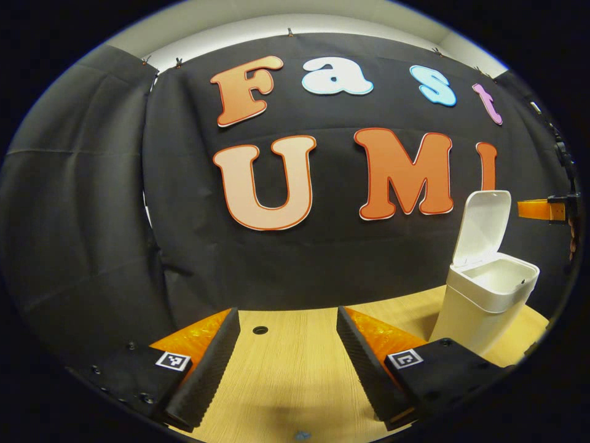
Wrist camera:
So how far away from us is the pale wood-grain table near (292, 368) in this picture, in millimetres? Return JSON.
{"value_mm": 383}

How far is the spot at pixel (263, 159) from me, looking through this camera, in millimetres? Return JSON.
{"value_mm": 563}

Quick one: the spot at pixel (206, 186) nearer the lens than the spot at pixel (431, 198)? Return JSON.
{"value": false}

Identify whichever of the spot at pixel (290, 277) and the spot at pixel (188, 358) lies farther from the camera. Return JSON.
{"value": "spot at pixel (290, 277)"}

